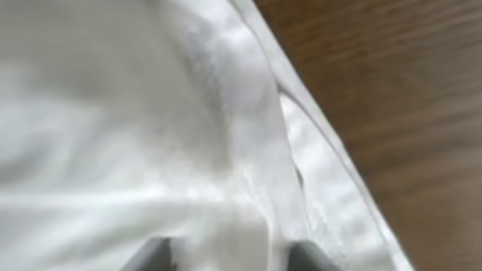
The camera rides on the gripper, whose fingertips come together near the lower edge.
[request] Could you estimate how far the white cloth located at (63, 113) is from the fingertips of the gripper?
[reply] That's about 7.1cm.
